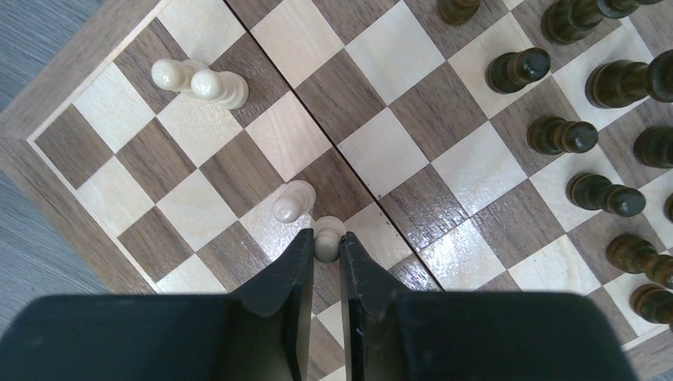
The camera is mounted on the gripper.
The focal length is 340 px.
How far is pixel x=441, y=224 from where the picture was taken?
Depth: 6.1 in.
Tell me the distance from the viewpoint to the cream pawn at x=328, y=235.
It's about 5.4 in away.
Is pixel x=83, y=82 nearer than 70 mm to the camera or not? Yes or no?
No
